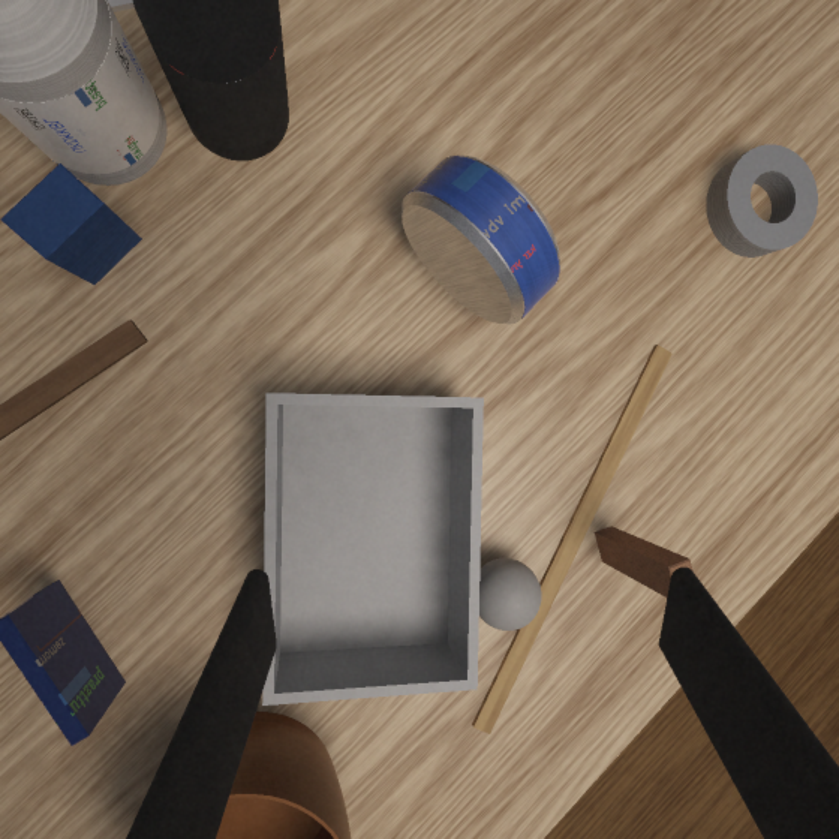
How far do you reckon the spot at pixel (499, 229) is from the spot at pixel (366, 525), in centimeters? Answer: 17.4
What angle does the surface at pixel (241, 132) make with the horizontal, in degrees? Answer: 90
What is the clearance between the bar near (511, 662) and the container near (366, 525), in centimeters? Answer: 3.2
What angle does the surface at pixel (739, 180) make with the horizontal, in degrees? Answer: 1
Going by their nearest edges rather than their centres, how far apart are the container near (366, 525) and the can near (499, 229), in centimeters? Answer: 4.2
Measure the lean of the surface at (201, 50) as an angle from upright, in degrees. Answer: 30
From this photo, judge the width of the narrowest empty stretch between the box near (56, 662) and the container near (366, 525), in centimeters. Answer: 7.6
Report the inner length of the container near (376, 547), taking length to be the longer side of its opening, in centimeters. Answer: 13.9
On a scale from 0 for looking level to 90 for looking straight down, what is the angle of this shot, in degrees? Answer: 80
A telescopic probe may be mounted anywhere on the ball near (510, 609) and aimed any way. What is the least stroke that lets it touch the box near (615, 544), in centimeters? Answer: 5.0
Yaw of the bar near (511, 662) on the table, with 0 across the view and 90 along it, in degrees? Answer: 63
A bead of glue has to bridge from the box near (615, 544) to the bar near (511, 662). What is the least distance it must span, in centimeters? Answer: 0.6
